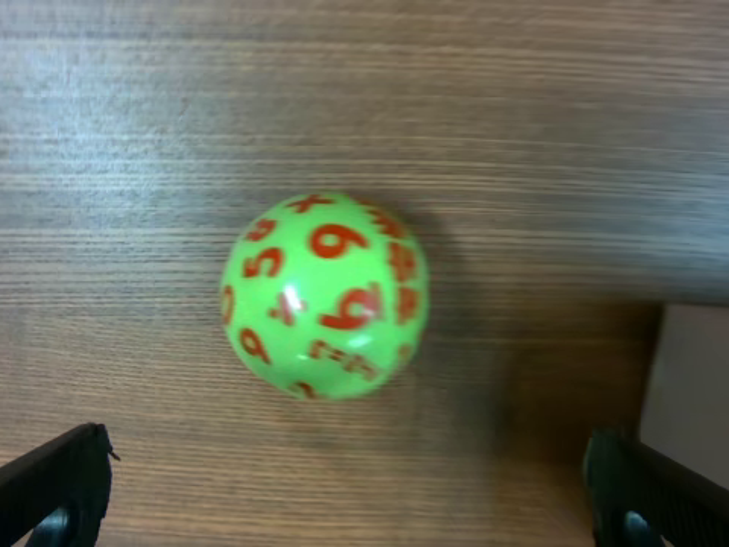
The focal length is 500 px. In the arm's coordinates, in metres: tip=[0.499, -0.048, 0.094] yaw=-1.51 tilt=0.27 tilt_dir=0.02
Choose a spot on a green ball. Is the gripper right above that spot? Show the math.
Green ball: at (327, 275)
Spot straight below the gripper: (345, 371)
Gap right in the image: about -0.005 m
Gap up in the image: about 0.026 m
Image right, in the arm's axes = (cos(yaw), sin(yaw)) = (cos(-1.51), sin(-1.51)) = (0.061, -0.998)
Image up, in the arm's axes = (-sin(yaw), cos(yaw)) = (0.998, 0.061)
Move = gap right * image right + gap up * image up = -0.005 * (0.061, -0.998) + 0.026 * (0.998, 0.061) = (0.026, 0.007) m
Target = tip + move = (0.499, -0.048) + (0.026, 0.007) = (0.525, -0.041) m
Length of the move = sqrt(0.026^2 + 0.007^2) = 0.027 m
Lined up (within 0.02 m)? 0.027 >= 0.02, so no
